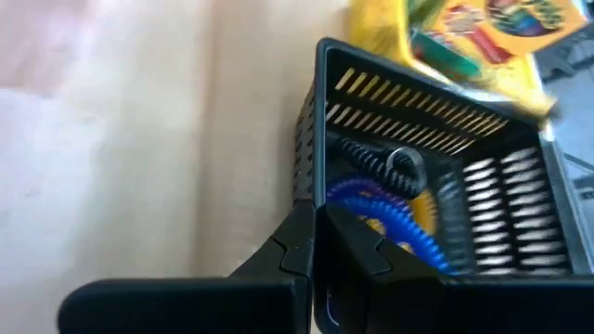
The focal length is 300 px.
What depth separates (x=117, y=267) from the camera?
4.34 inches

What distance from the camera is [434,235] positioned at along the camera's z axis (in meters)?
0.20

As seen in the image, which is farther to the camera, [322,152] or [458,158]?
[458,158]

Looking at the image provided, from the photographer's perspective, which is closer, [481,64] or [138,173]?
[138,173]

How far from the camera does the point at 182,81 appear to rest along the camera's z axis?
0.468 feet

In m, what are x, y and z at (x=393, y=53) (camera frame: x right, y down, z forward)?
(0.051, -0.059, 0.159)

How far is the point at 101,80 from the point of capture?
124 mm

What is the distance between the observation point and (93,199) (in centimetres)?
11.2

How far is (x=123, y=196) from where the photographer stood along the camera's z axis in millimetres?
117

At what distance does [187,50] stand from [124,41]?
27 mm

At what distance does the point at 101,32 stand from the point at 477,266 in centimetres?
24.5

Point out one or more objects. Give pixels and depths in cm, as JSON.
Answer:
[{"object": "black coil", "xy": [385, 166], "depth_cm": 17.1}, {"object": "blue coil", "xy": [390, 218], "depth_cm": 15.0}]

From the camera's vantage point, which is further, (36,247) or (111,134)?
(111,134)

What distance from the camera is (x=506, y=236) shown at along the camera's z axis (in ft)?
0.61

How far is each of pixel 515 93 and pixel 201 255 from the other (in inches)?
7.64

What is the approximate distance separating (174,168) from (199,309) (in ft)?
0.35

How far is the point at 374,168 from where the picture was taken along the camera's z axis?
0.17 metres

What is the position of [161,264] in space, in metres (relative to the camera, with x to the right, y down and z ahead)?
(-0.053, 0.039, 0.118)
